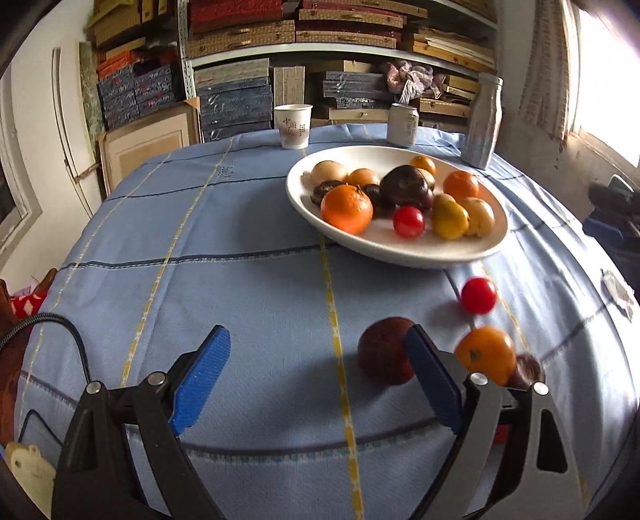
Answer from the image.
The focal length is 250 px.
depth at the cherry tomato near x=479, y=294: 153 mm
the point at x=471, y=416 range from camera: 51 mm
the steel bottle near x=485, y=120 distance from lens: 341 mm
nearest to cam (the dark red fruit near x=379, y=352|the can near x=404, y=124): the dark red fruit
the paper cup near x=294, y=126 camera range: 403 mm
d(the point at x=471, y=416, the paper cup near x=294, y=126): 470 mm
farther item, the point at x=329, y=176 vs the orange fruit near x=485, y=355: the point at x=329, y=176
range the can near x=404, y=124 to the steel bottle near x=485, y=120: 176 mm
